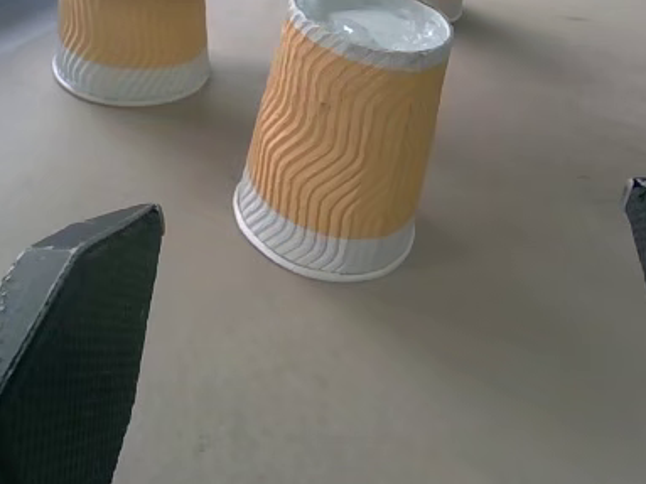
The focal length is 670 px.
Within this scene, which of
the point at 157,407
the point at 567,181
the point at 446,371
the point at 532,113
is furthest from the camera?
the point at 532,113

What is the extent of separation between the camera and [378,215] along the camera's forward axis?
0.225 meters

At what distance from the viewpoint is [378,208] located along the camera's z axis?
223mm

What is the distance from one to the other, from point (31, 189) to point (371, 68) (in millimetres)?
132

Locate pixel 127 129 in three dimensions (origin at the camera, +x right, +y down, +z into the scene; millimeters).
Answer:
(-82, -47, 276)

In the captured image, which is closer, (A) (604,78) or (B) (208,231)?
(B) (208,231)

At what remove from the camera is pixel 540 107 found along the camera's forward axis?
35.8 centimetres

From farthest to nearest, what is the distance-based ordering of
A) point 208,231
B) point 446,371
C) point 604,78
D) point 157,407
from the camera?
point 604,78 > point 208,231 > point 446,371 > point 157,407

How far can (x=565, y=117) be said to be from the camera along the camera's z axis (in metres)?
0.353

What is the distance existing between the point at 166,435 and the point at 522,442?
0.333ft

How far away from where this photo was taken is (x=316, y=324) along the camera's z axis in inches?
8.61

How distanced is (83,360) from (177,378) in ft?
0.406

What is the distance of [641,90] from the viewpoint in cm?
39.6

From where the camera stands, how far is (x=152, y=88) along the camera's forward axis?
11.45 inches

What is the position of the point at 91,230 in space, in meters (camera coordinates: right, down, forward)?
(-0.029, -0.002, 0.085)

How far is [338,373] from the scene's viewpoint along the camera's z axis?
0.206 metres

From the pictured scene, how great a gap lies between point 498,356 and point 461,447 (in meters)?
0.039

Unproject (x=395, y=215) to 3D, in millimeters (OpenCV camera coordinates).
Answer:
(25, -9, 229)

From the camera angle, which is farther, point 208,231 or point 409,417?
point 208,231

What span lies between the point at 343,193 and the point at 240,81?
13.1 cm

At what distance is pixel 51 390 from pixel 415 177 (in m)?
0.173

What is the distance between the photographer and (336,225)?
22.4 centimetres

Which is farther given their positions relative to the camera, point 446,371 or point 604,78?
point 604,78
